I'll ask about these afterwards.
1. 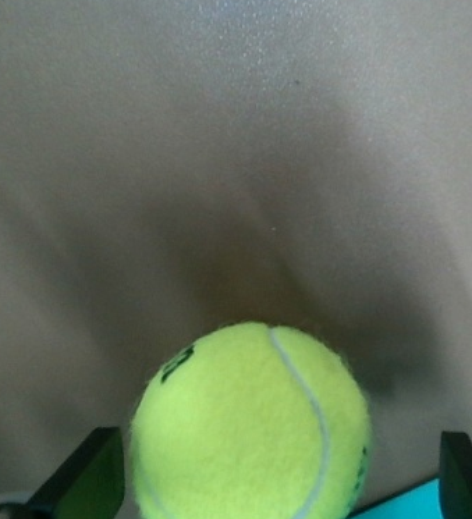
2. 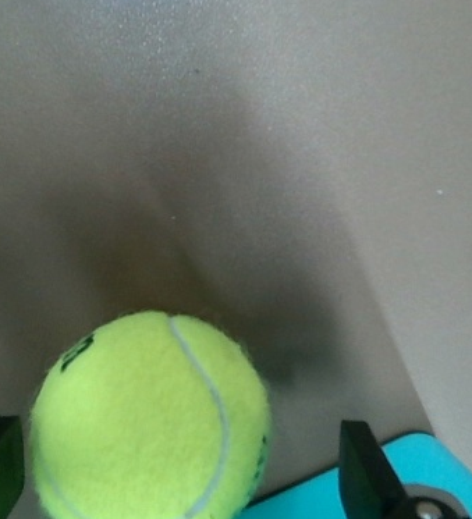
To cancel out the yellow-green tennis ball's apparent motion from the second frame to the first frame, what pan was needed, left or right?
right
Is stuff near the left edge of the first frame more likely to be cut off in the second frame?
yes
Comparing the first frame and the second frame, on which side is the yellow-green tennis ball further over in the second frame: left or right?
left
